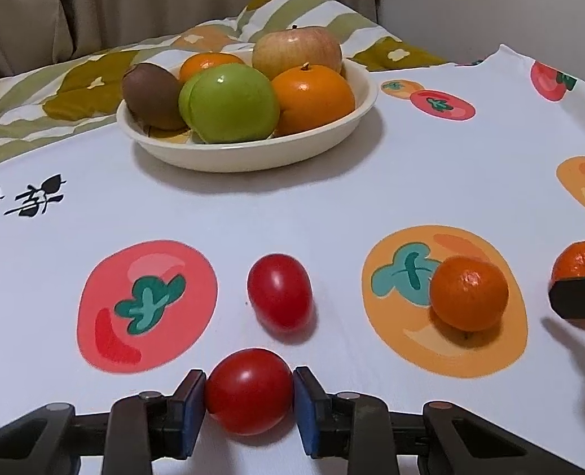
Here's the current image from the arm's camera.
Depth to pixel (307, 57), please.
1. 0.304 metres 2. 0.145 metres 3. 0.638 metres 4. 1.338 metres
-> 1
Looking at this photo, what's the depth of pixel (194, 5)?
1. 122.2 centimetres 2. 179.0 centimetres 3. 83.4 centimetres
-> 1
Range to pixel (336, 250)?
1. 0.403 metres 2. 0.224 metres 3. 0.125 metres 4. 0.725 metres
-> 2
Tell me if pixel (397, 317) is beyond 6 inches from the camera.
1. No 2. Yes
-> 2
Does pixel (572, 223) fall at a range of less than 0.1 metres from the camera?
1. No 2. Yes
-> 1
